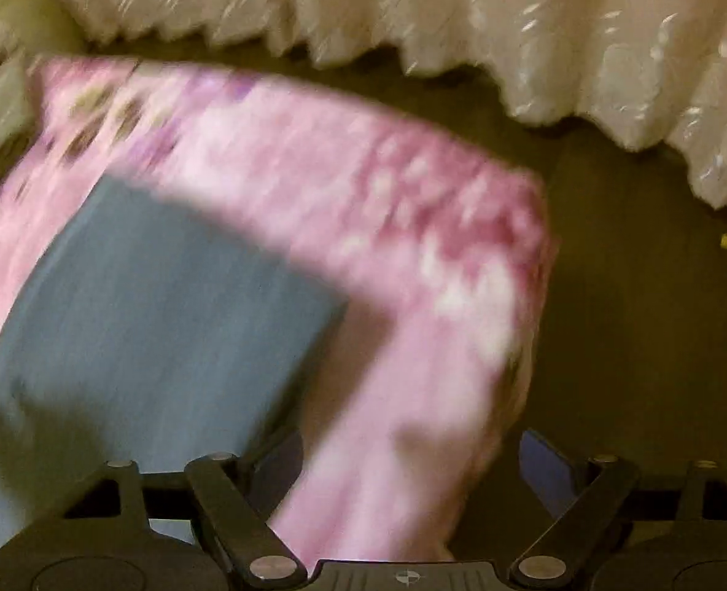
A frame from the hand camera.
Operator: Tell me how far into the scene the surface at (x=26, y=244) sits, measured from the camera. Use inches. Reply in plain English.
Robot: Relative to the camera, the surface at (x=26, y=244) sits at a depth of 13.7 in.
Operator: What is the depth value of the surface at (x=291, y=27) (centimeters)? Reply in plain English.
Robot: Measured from the camera, the surface at (x=291, y=27) is 99.5 cm away.
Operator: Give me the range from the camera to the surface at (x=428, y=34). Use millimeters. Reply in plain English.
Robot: In camera coordinates, the surface at (x=428, y=34) has a depth of 820 mm.
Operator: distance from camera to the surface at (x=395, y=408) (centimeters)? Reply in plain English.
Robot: The depth of the surface at (x=395, y=408) is 22.0 cm.
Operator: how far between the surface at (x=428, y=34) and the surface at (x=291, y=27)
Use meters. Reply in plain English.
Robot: Between the surface at (x=428, y=34) and the surface at (x=291, y=27), the distance is 0.381 m.
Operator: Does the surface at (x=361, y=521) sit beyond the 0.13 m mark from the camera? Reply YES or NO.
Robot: YES
